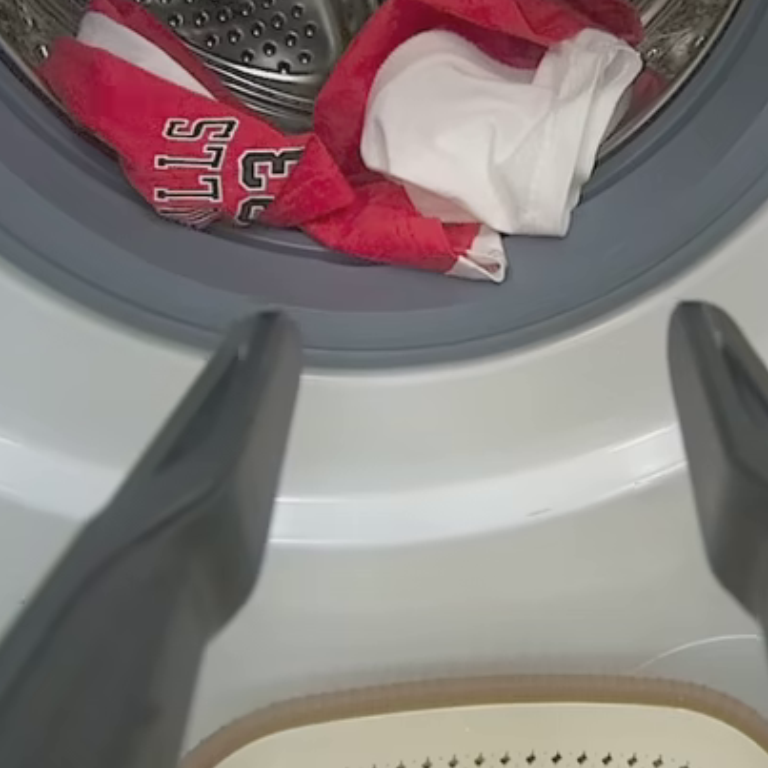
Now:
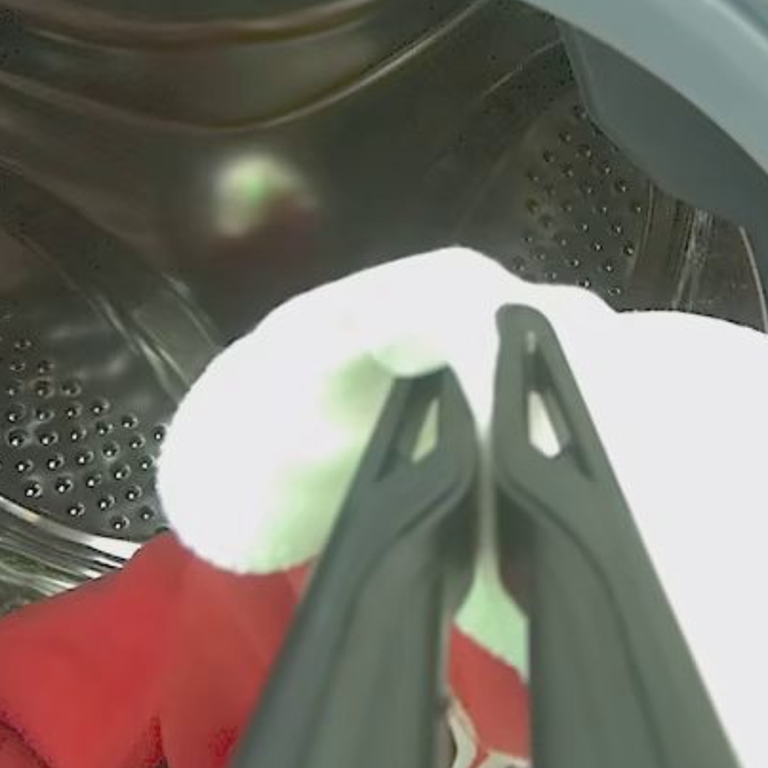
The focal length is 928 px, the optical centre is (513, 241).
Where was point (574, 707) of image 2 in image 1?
on the gripper
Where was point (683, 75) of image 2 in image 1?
out of view
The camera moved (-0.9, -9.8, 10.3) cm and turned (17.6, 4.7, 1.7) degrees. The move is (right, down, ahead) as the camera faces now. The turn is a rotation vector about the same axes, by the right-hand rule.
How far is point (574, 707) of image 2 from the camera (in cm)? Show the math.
Same point in image 1: it moves with the camera, so can't triangulate
Depth ≈ 6.2 cm
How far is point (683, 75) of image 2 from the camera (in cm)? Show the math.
Same point in image 1: out of view, so can't triangulate
Depth ≈ 15.3 cm
